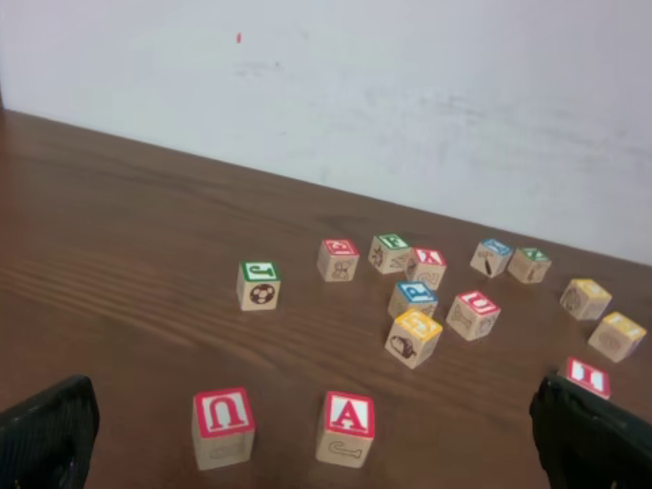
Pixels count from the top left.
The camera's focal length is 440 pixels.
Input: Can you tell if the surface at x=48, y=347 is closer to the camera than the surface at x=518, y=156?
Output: yep
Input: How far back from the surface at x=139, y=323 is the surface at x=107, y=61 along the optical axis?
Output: by 25.4 cm
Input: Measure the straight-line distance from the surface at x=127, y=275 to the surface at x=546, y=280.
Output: I'd say 45.6 cm.
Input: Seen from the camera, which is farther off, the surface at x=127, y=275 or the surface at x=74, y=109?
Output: That would be the surface at x=74, y=109.
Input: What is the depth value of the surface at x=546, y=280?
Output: Close to 52.3 cm.
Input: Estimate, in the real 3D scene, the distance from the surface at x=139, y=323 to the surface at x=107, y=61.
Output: Close to 42.9 cm.
